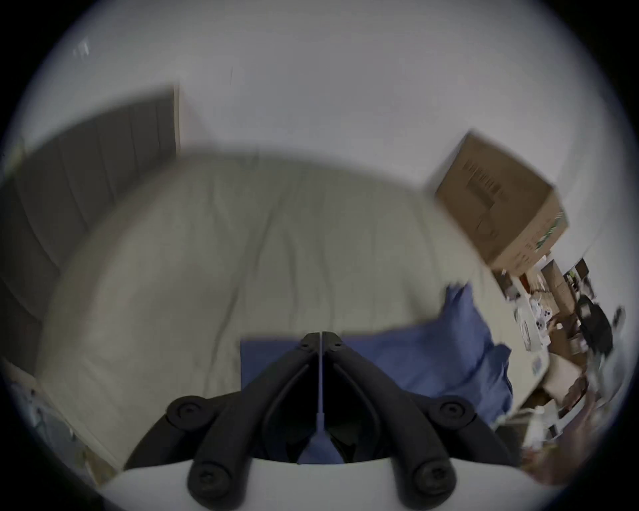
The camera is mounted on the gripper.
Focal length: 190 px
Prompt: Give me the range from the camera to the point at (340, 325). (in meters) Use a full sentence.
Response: From the lens, the point at (340, 325) is about 0.311 m away.

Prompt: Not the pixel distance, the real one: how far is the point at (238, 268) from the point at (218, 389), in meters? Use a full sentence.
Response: The distance separating the point at (238, 268) and the point at (218, 389) is roughly 0.217 m.

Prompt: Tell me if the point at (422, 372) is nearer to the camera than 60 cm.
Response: Yes

